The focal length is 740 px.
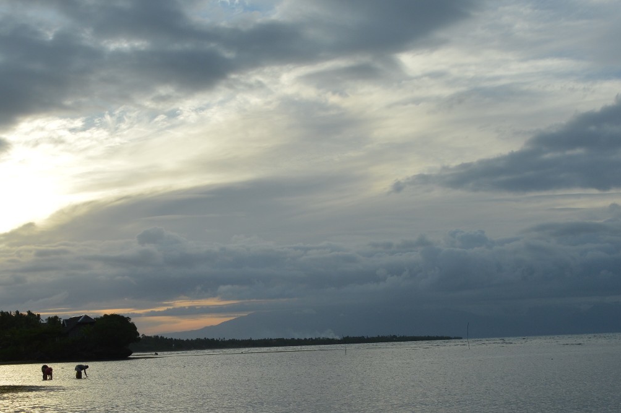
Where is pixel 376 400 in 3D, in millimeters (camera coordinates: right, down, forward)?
(3482, 10491, 39583)

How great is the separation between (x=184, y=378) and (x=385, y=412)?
1526 inches

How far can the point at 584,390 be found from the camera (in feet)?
141

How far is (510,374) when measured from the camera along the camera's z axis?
60516 mm

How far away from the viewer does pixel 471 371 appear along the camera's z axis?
67936 millimetres

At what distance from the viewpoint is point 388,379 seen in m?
60.2

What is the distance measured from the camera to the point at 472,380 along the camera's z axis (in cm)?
5485

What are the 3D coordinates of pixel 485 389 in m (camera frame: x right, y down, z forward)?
(10.52, 11.30, 45.91)

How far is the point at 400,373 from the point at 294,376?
9941 millimetres

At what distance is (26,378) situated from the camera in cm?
7415

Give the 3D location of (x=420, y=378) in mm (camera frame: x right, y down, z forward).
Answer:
(8704, 13903, 59674)

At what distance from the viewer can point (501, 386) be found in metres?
48.1

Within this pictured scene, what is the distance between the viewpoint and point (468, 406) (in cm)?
3560

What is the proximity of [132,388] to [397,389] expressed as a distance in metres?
20.4

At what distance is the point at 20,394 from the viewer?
4818 centimetres
